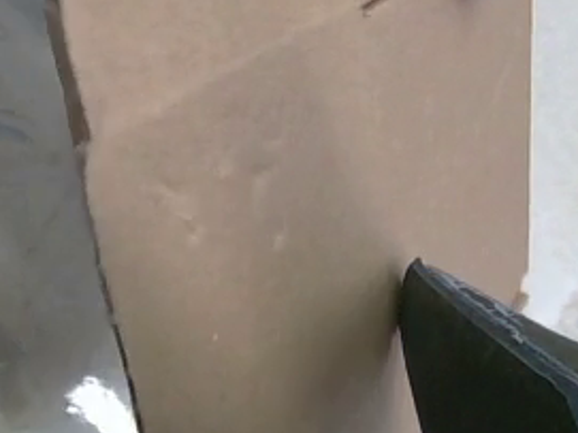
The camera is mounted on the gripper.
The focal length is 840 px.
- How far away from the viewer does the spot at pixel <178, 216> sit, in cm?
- 9.9 cm.
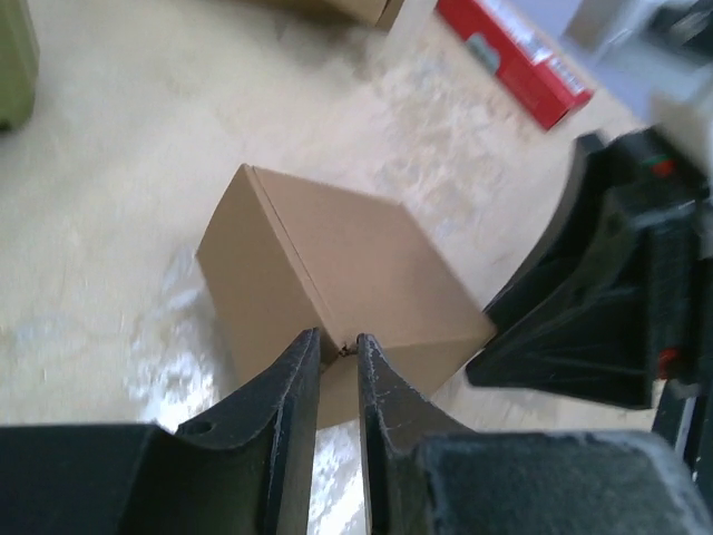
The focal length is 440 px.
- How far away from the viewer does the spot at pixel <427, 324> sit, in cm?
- 18.9 cm.
